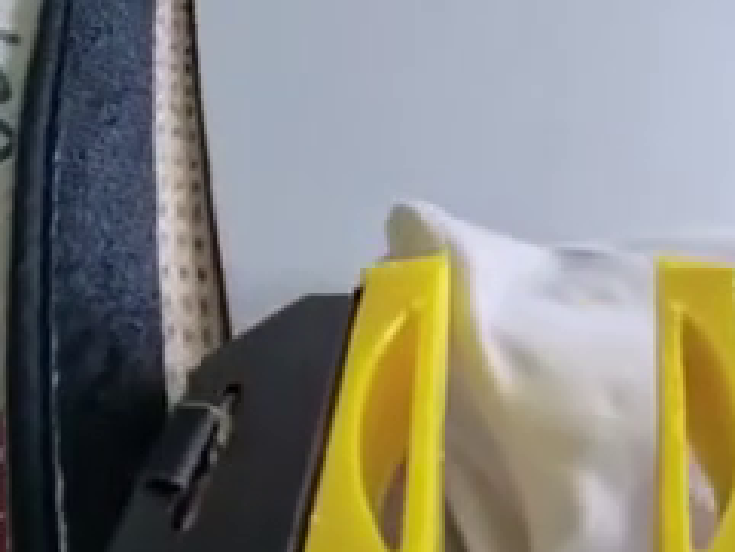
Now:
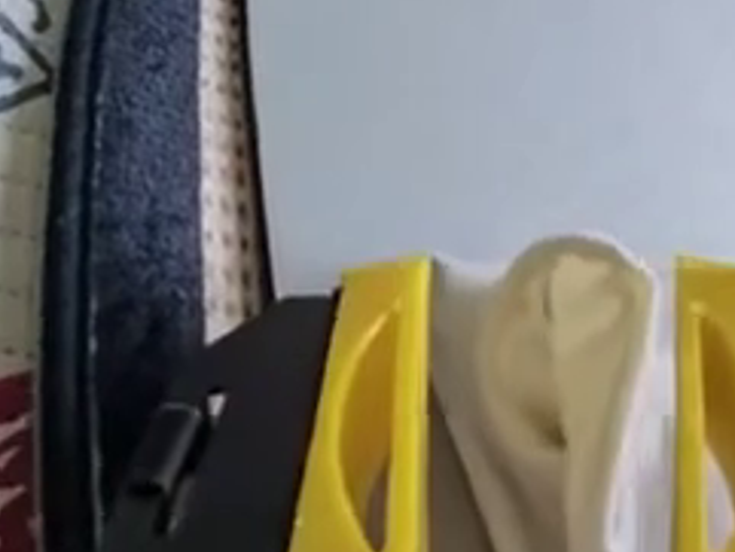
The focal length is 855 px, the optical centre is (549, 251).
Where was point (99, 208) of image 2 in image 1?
[57, 255]
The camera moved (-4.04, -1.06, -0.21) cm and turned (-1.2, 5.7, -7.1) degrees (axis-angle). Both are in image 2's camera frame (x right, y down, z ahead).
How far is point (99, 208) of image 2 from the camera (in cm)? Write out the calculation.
Same point in image 1: (57, 255)
Lens distortion: too large to triangulate
Depth by eye ≈ 20.4 cm
